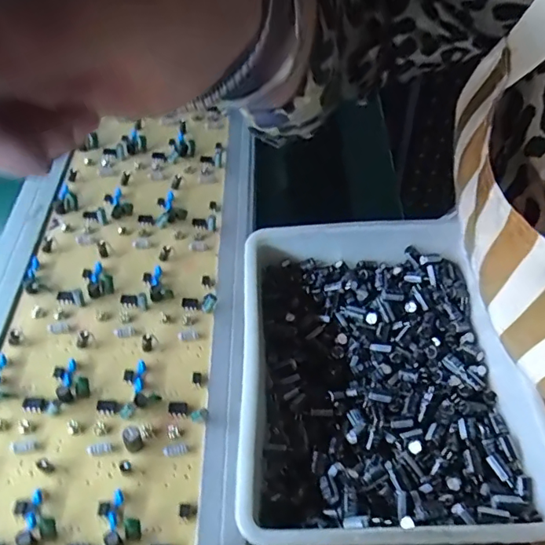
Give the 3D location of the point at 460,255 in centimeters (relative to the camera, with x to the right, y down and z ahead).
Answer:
(12.3, -0.9, 33.2)

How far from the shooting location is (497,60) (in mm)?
239

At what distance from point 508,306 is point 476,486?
91 mm

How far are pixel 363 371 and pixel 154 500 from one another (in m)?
0.146

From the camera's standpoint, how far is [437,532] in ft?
0.648

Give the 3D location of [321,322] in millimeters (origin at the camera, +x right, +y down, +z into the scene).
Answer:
(31, 33, 318)

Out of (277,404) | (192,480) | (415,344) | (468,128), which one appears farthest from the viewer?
(415,344)

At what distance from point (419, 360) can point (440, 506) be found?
0.093 meters

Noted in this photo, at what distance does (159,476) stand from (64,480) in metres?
0.042

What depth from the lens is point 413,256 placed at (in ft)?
1.097

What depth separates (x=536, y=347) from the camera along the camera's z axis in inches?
8.41

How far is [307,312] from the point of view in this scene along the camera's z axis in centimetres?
32.1

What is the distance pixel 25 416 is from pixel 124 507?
0.226 feet

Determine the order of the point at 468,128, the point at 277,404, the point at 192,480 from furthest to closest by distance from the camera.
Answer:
1. the point at 277,404
2. the point at 468,128
3. the point at 192,480

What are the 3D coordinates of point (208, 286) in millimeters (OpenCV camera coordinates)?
(-38, 10, 303)

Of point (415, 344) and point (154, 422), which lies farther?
point (415, 344)

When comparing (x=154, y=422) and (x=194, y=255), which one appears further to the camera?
(x=194, y=255)

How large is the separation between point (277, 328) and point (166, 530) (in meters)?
0.140

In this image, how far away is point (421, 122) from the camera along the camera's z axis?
59.5 centimetres

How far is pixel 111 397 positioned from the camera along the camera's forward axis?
0.808 feet

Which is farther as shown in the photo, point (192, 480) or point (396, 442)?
point (396, 442)

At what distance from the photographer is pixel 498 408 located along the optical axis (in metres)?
0.262

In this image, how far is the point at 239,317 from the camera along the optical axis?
0.288 metres
